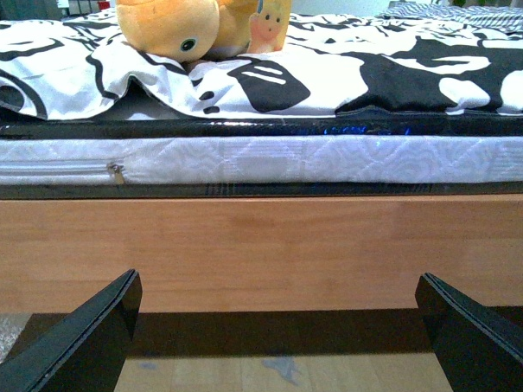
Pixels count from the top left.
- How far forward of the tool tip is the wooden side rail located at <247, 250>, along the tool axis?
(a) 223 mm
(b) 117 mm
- (a) 223 mm
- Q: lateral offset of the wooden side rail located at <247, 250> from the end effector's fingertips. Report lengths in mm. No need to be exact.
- Left 7 mm
